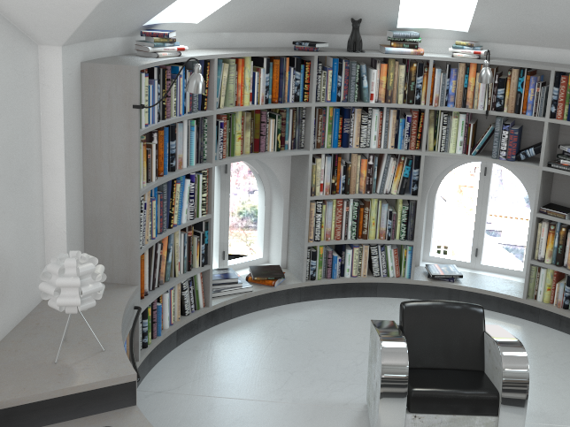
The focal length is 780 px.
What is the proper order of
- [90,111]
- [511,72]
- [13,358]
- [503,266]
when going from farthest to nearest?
1. [503,266]
2. [511,72]
3. [90,111]
4. [13,358]

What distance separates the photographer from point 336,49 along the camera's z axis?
6182mm

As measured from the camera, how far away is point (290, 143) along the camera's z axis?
614 cm

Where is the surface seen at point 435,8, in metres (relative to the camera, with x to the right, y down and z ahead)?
(1.20, -1.64, 6.15)

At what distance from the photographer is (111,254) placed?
16.1 feet

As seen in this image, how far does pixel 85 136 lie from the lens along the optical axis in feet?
15.5

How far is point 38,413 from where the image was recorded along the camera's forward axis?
3733 mm

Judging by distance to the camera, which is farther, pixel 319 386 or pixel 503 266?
pixel 503 266

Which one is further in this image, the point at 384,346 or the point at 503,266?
the point at 503,266

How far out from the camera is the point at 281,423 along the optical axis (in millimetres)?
4799

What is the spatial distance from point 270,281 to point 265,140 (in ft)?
3.79

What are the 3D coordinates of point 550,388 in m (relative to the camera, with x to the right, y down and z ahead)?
(1.79, 1.19, 5.30)

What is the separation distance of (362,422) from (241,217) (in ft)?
73.6

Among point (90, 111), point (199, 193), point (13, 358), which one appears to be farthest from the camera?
point (199, 193)

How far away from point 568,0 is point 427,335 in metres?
2.57

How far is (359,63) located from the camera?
624 cm

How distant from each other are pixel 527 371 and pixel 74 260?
8.10 feet

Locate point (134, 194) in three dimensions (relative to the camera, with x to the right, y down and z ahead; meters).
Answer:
(-0.91, -0.11, 4.79)

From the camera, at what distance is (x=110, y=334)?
169 inches

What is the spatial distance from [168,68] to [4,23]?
130cm

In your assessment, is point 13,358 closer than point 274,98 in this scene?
Yes

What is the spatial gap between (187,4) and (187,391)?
2.58m

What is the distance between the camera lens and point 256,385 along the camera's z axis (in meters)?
5.21
